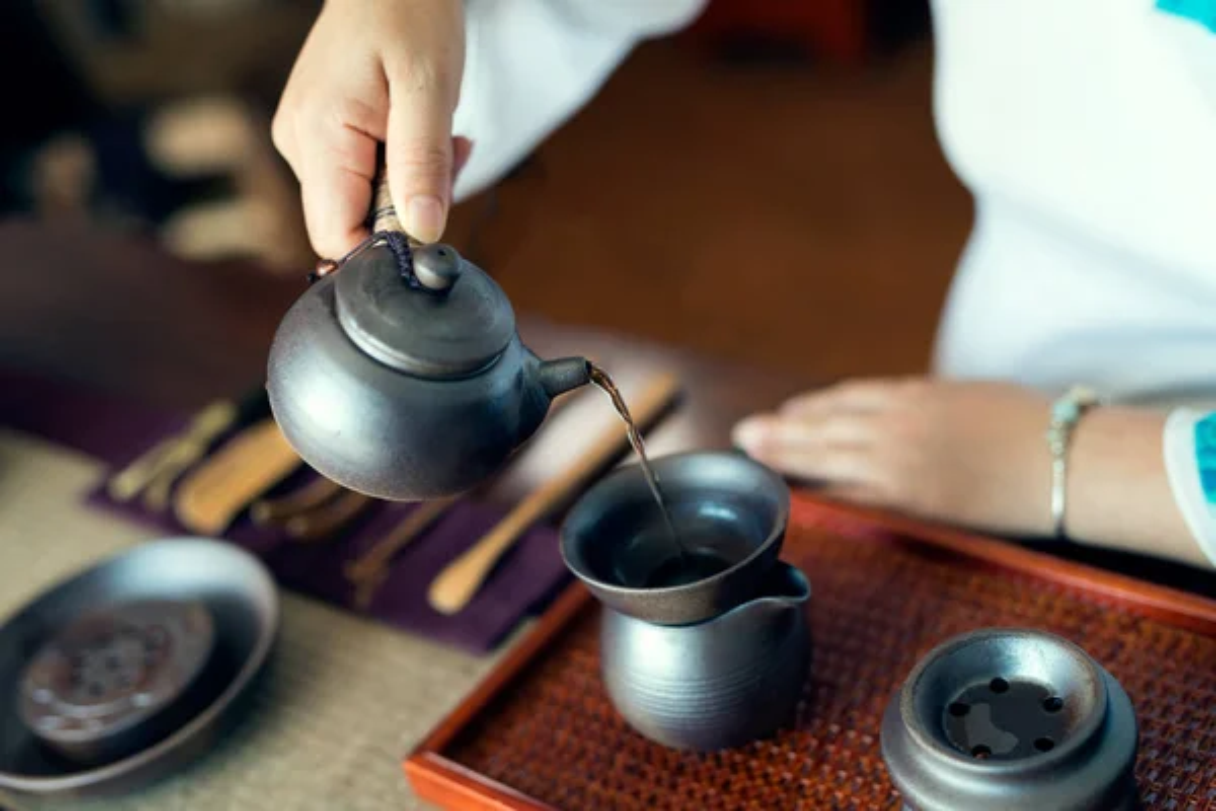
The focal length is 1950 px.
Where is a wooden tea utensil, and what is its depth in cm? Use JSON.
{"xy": [544, 501], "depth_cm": 89.6}
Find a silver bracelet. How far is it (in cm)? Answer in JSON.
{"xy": [1062, 443], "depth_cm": 82.9}
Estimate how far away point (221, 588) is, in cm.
87.1
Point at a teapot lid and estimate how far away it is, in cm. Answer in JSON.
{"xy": [424, 311], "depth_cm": 64.8}
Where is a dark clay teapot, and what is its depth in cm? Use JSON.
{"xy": [406, 370], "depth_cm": 64.4}
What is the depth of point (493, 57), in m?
0.938
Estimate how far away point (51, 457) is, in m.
1.019
